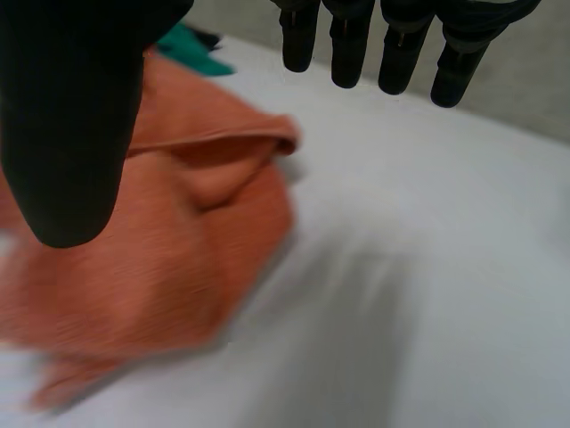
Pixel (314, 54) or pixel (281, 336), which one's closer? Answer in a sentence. It looks like pixel (281, 336) is nearer.
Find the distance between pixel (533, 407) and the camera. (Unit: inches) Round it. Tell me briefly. Roughly 7 inches.
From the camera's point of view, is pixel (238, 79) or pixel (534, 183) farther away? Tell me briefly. pixel (238, 79)
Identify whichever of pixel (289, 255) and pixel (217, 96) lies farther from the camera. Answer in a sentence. Pixel (217, 96) is deeper.
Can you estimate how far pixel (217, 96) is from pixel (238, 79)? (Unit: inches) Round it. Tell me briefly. Roughly 9 inches.
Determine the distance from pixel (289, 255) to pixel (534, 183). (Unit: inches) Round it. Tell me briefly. Estimated: 14 inches.
